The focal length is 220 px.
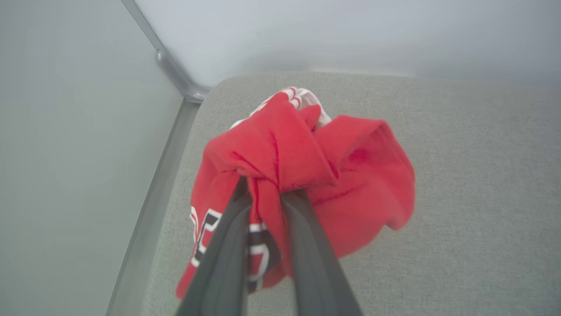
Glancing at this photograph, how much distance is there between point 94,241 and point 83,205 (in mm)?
90

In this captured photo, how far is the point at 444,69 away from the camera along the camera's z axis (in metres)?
0.47

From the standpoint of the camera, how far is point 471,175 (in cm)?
26.3

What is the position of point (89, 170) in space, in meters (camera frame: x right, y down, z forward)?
(-0.371, 0.038, 0.406)

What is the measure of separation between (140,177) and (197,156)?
0.33 metres

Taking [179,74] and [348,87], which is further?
[179,74]

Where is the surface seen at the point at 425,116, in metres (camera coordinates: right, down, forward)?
(0.217, -0.052, 0.310)

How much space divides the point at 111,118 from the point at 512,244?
0.68m

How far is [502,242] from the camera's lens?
228 mm

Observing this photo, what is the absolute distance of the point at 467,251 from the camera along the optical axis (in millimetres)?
228

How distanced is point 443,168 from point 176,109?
667mm

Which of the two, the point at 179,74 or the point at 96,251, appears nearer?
the point at 96,251

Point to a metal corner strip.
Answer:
(175, 74)

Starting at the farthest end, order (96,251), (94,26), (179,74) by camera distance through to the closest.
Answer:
(179,74) > (96,251) > (94,26)

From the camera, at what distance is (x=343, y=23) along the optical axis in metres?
0.43

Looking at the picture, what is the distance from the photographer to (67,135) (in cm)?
35.8

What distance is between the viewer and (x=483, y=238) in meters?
0.23

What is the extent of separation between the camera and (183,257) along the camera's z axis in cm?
26.1
